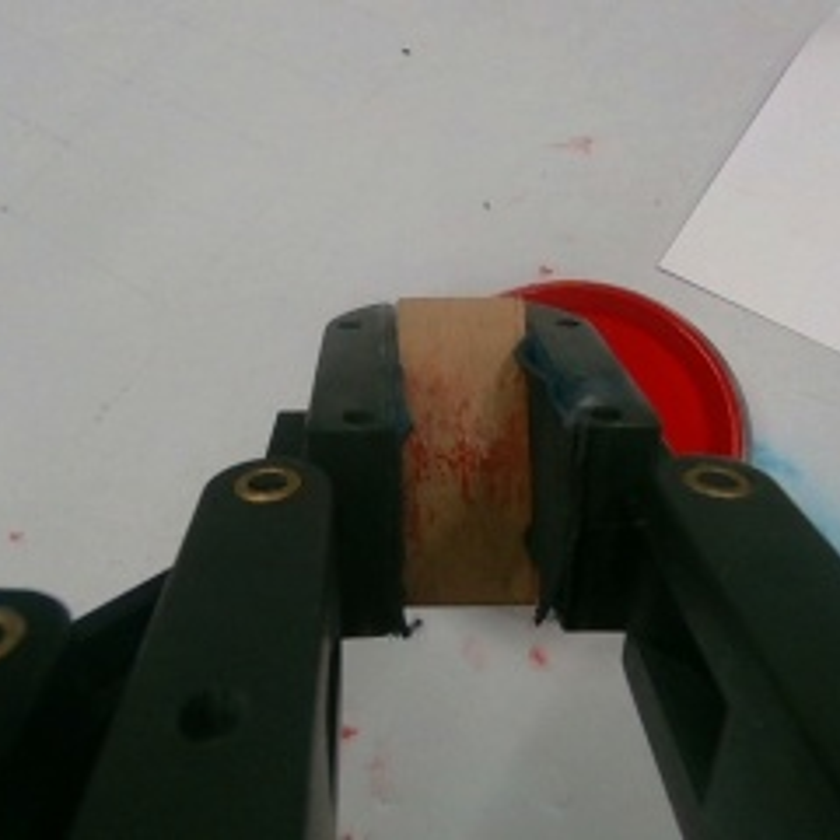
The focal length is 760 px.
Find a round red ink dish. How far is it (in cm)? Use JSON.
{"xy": [663, 348], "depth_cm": 17.7}
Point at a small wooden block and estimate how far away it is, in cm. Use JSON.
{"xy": [467, 460], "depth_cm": 10.2}
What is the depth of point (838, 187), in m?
0.199
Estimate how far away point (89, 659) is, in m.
0.066
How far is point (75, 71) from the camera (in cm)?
26.5
